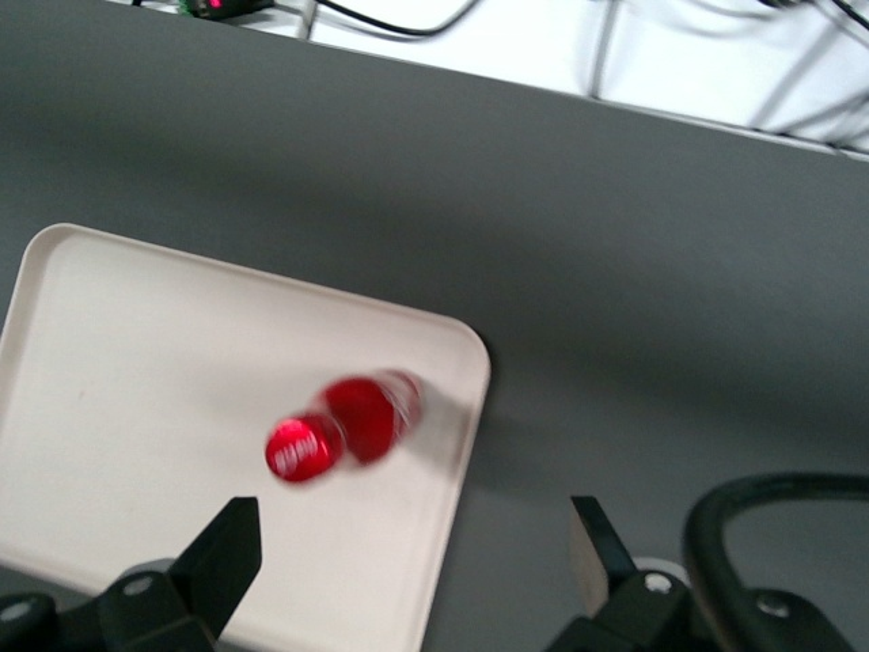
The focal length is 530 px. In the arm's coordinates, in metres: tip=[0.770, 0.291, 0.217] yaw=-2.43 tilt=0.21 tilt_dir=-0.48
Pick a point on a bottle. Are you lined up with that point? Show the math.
Bottle: at (360, 414)
Going straight down, the gripper lands at: (455, 419)
Gap right in the picture ≈ -0.038 m
Gap up in the picture ≈ 0.017 m
Picture right, in the arm's axes = (cos(yaw), sin(yaw)) = (cos(-2.43), sin(-2.43)) = (-0.757, -0.653)
Picture up, in the arm's axes = (-sin(yaw), cos(yaw)) = (0.653, -0.757)
Move = gap right × picture right + gap up × picture up = -0.038 × (-0.757, -0.653) + 0.017 × (0.653, -0.757) = (0.040, 0.012) m
Goal = tip + move = (0.770, 0.291) + (0.040, 0.012) = (0.810, 0.303) m
Distance to move = √(0.040² + 0.012²) = 0.042 m
Lined up (within 0.02 m)? 0.042 ≥ 0.02, so no
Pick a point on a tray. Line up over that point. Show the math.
Tray: at (152, 360)
Going straight down, the gripper lands at: (455, 419)
Gap right in the picture ≈ -0.238 m
Gap up in the picture ≈ 0.048 m
Picture right, in the arm's axes = (cos(yaw), sin(yaw)) = (cos(-2.43), sin(-2.43)) = (-0.757, -0.653)
Picture up, in the arm's axes = (-sin(yaw), cos(yaw)) = (0.653, -0.757)
Move = gap right × picture right + gap up × picture up = -0.238 × (-0.757, -0.653) + 0.048 × (0.653, -0.757) = (0.212, 0.119) m
Goal = tip + move = (0.770, 0.291) + (0.212, 0.119) = (0.982, 0.410) m
Distance to move = √(0.212² + 0.119²) = 0.243 m
Lined up to begin with (within 0.02 m)? 0.243 ≥ 0.02, so no
